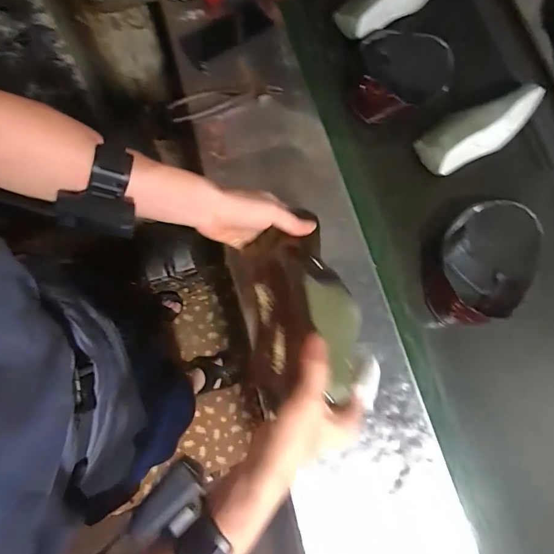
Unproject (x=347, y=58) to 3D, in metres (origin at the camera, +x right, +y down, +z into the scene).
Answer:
(0.149, -0.459, 0.793)

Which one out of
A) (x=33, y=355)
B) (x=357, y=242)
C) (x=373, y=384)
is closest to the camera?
(x=33, y=355)

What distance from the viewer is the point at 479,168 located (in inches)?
27.55

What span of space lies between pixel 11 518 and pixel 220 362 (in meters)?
1.060

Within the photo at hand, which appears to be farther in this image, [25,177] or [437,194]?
[437,194]

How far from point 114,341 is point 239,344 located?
87.9 centimetres

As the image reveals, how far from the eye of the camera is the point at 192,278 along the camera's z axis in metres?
1.479

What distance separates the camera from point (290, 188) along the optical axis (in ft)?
2.183

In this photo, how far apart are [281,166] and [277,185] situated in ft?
0.117

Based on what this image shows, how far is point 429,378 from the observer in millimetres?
650

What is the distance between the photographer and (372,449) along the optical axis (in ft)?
1.849

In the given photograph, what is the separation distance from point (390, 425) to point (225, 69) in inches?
26.74

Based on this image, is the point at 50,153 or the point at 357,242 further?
the point at 357,242

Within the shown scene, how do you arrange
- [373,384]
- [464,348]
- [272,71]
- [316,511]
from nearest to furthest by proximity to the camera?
[373,384]
[316,511]
[272,71]
[464,348]

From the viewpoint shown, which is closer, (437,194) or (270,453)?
(270,453)

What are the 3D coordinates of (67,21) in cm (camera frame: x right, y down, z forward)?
(-58.0, -71.3, 108.9)

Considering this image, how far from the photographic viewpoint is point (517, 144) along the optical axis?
0.728 meters

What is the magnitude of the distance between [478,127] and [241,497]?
25.82 inches

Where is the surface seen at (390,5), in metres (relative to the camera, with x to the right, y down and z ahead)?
(0.237, -0.562, 0.775)

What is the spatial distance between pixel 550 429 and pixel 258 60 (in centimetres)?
101.1

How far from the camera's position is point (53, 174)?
1.177ft

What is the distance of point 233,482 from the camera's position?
13.70 inches

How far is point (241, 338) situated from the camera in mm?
1402
